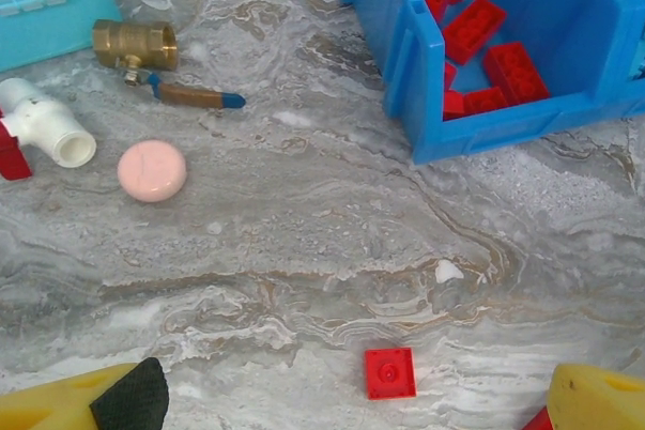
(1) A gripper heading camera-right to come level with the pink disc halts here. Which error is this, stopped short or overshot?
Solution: overshot
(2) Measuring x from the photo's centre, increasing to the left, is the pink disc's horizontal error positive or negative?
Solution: positive
